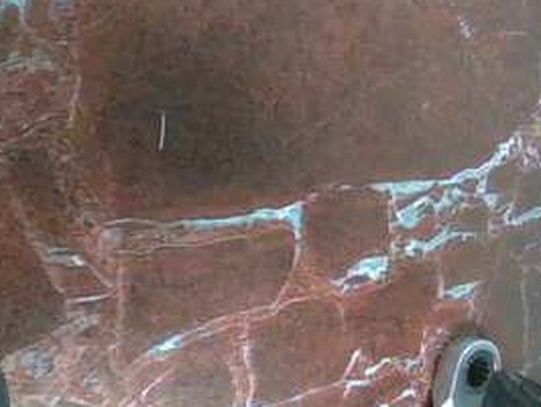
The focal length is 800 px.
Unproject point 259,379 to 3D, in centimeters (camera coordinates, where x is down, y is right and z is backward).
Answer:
(4.2, -0.3, -18.7)

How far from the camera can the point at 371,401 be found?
0.681ft

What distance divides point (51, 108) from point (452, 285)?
0.121m

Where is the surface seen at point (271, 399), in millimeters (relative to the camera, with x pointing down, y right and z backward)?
(48, 0, -189)

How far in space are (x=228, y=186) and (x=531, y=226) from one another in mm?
105

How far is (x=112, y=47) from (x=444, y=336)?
0.396 ft

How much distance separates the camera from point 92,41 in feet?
0.519

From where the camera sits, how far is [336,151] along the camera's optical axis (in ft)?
0.637

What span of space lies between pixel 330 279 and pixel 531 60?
0.292 ft

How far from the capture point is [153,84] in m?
0.166

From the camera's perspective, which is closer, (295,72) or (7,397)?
(7,397)

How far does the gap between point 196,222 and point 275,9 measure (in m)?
0.050

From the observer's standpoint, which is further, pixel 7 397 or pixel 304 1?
pixel 304 1

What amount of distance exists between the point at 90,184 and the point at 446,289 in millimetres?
107

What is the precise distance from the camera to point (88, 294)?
0.161 meters

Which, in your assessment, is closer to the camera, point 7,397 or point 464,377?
point 7,397

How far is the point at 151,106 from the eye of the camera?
0.166 meters

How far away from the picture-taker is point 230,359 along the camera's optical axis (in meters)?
0.182

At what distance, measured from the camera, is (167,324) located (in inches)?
6.78

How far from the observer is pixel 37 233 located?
155mm

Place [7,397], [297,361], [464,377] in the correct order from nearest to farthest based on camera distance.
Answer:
[7,397] → [297,361] → [464,377]

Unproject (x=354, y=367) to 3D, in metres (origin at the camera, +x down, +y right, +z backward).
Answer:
(0.042, 0.022, -0.203)

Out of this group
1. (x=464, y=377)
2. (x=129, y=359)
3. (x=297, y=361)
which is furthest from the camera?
(x=464, y=377)
